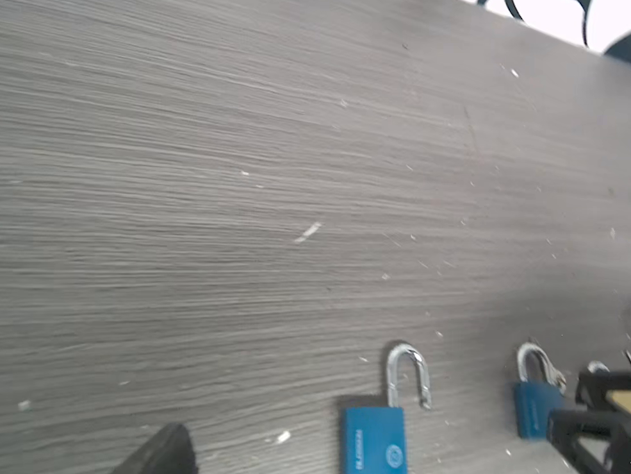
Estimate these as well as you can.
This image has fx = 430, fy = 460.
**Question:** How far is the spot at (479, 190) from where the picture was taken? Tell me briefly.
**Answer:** Approximately 37.6cm.

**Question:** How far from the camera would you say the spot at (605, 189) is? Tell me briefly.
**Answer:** Approximately 44.8cm.

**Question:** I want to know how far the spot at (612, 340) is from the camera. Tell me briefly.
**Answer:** The camera is 34.9cm from the spot at (612, 340).

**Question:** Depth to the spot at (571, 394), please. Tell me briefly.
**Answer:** Roughly 31.2cm.

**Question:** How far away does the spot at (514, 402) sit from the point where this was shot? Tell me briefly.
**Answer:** About 29.4cm from the camera.

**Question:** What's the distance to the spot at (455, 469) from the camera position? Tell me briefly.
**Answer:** The depth is 26.3cm.

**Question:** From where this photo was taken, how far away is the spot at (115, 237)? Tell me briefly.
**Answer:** Its depth is about 26.4cm.

